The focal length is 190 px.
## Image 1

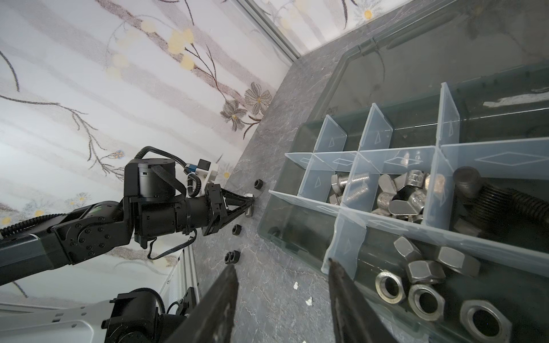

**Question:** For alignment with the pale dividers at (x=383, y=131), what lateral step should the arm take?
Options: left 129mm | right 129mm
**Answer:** right 129mm

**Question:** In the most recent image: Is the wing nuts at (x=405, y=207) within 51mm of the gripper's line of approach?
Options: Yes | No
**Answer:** No

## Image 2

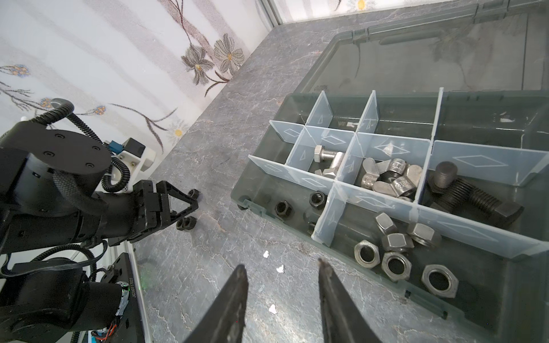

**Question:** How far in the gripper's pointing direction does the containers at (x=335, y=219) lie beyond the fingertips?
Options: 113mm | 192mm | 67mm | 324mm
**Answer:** 113mm

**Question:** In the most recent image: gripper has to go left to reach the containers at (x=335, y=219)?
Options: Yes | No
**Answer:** No

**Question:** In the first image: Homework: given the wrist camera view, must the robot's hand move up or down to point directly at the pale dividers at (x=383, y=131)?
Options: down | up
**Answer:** up

